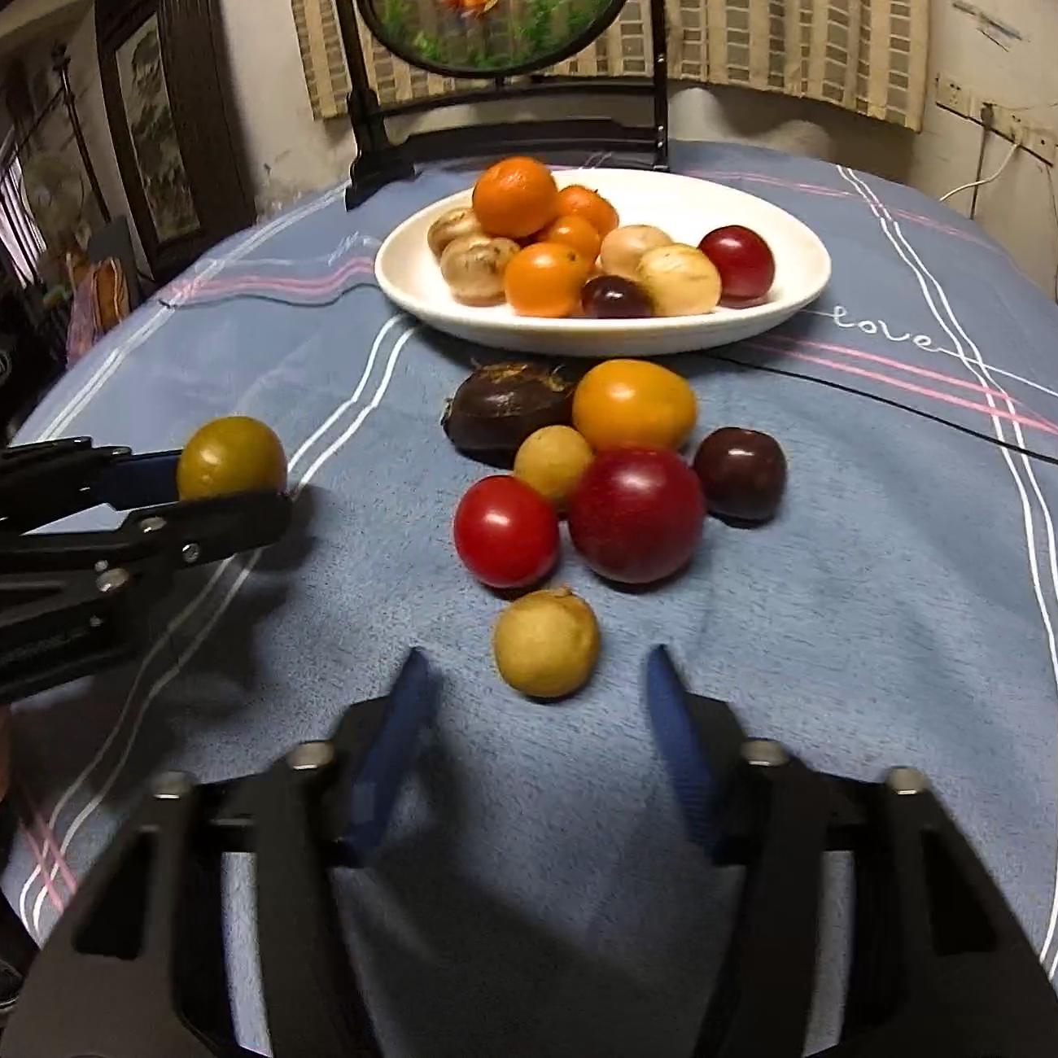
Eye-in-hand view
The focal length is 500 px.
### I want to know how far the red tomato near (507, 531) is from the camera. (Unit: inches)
The depth is 5.1 in.

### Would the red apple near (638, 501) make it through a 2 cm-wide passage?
No

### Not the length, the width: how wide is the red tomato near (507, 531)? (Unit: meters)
It measures about 0.028 m.

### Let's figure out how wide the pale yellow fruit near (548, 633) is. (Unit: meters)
It's about 0.025 m across.

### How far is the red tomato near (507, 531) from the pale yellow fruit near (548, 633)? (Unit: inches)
roughly 1.2 in

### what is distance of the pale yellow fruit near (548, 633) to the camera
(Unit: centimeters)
It's roughly 11.2 cm from the lens.

